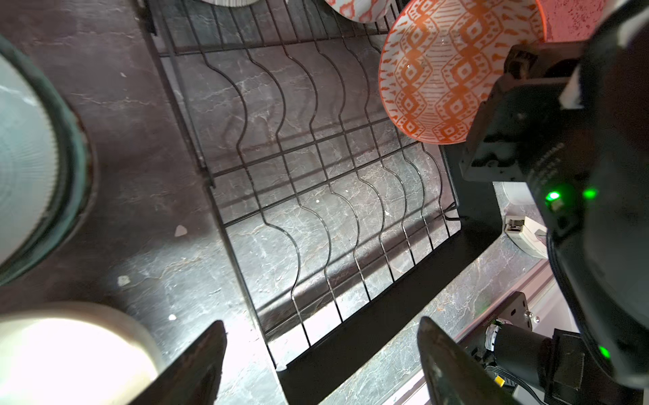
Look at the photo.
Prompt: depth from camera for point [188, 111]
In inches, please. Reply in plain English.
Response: The camera is separated from point [188, 111] by 7.5 in.

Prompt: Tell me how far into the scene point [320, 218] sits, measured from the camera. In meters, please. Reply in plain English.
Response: Point [320, 218] lies at roughly 0.237 m from the camera.

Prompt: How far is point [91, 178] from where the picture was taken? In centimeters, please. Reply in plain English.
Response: The range from the camera to point [91, 178] is 11.5 cm.

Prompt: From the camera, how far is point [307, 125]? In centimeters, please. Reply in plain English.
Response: The range from the camera to point [307, 125] is 23.6 cm.

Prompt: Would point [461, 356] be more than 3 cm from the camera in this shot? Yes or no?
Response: Yes.

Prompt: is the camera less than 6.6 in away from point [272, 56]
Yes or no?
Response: No.

